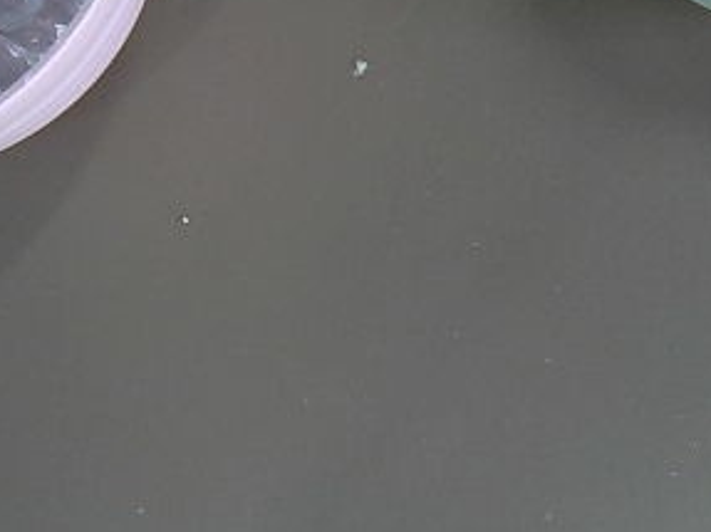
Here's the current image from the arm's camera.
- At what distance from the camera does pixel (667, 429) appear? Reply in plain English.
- From the lens, pixel (667, 429) is about 0.38 metres away.
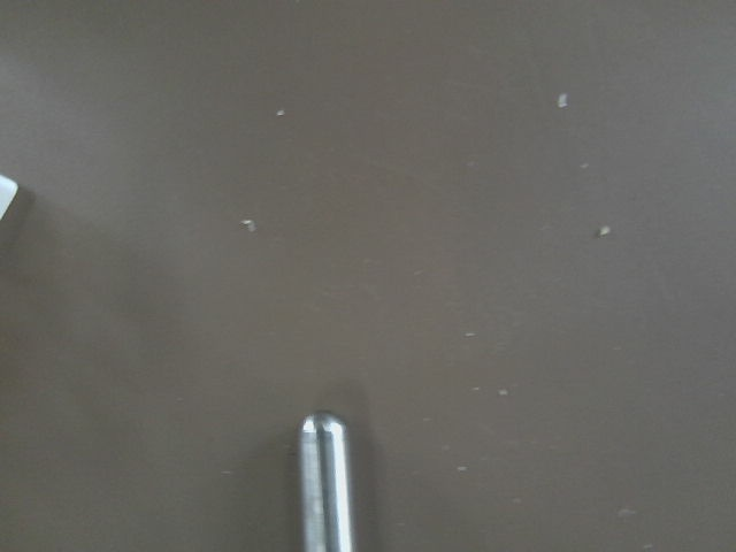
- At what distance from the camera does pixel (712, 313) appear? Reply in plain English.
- From the lens, pixel (712, 313) is about 0.26 metres away.
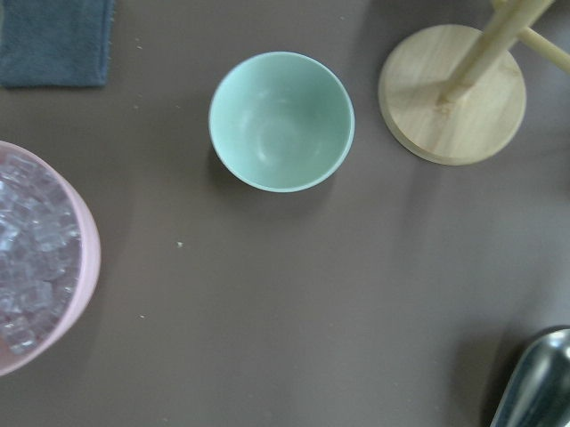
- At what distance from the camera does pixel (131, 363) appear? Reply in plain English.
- From the lens, pixel (131, 363) is about 0.42 metres away.
